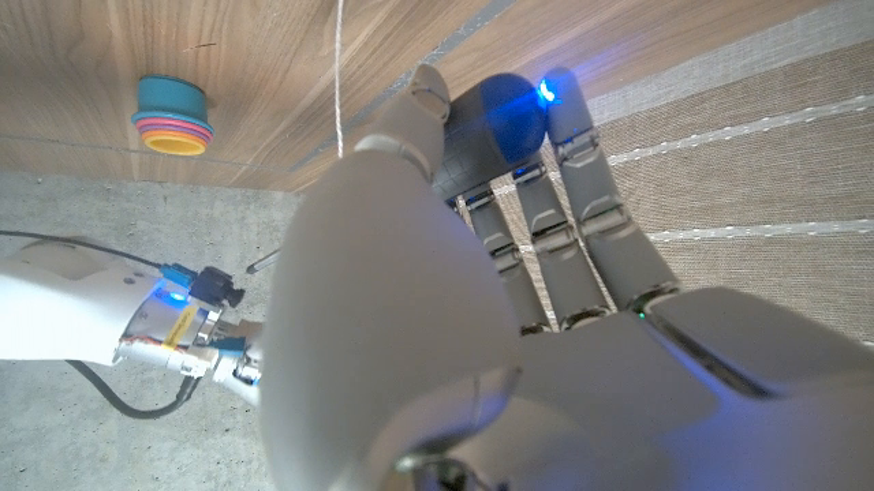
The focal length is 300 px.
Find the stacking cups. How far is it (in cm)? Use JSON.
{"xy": [172, 116], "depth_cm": 33.3}
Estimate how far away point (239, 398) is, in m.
0.815
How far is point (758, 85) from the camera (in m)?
0.328
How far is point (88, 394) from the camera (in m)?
0.642
